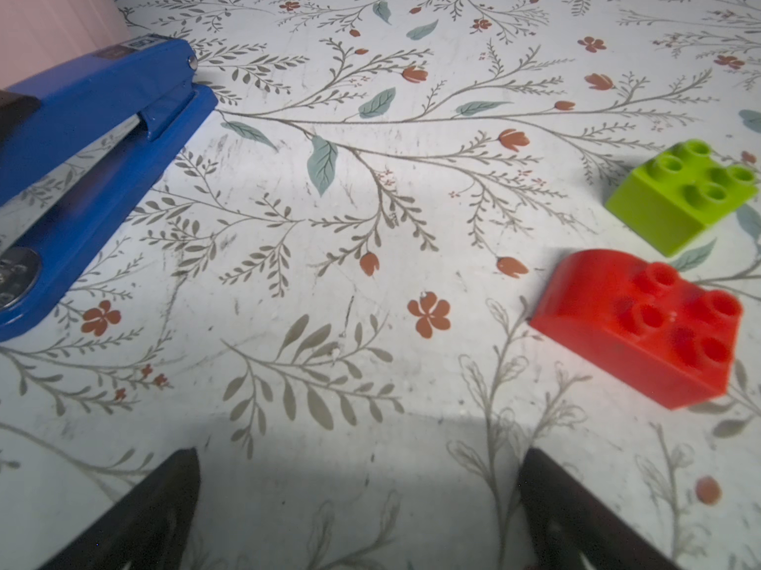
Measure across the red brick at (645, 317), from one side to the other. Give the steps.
True size ≈ 3.9 cm
Edge pixels: (617, 378), (670, 265)
Apparent size = √((670 − 617)² + (378 − 265)²) = 125 px
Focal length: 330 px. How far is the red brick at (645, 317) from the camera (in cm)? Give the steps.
Distance = focal length × true size / apparent size = 330 × 3.9 / 125 = 10.3 cm
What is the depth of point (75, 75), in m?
0.13
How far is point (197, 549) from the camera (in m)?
0.10
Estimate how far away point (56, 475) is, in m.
0.10
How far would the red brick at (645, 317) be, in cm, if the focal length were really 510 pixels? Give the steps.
Distance = focal length × true size / apparent size = 510 × 3.9 / 125 = 15.9 cm
